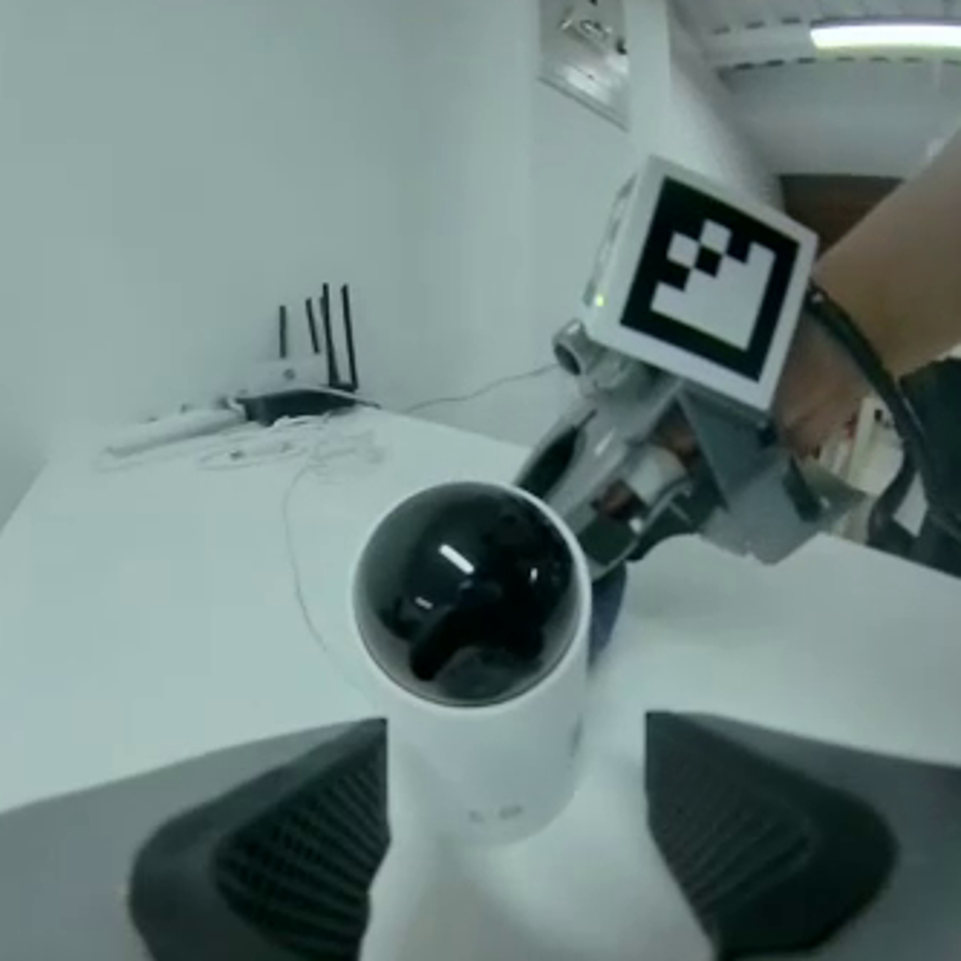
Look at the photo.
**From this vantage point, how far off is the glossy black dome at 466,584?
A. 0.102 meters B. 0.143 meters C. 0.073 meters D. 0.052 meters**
A. 0.102 meters

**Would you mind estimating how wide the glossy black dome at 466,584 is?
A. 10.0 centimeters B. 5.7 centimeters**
B. 5.7 centimeters

